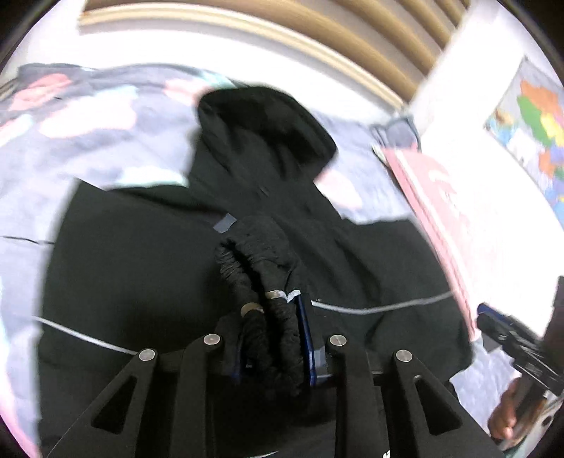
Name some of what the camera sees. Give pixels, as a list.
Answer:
- sleeve (257, 261)

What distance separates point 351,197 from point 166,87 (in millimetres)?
555

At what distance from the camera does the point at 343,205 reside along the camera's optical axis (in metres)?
0.403

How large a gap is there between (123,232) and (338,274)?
0.200 m

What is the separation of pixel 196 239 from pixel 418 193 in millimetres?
663

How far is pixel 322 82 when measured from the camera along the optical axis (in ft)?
2.143

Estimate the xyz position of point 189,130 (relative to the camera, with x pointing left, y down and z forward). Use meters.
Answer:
(0.168, -0.209, 0.352)

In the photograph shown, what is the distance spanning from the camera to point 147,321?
0.448 feet

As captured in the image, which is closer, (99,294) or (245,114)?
(99,294)

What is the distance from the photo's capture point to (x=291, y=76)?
619 mm

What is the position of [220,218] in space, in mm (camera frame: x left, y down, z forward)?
(64, -24, 236)

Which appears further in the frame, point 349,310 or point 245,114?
point 245,114

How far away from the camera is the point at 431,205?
544 millimetres

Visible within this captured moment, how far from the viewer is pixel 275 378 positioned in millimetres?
65

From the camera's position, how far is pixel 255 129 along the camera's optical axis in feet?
1.220

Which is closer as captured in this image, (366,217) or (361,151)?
(366,217)

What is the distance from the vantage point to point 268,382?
0.216 ft

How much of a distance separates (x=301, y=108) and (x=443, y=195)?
0.535m
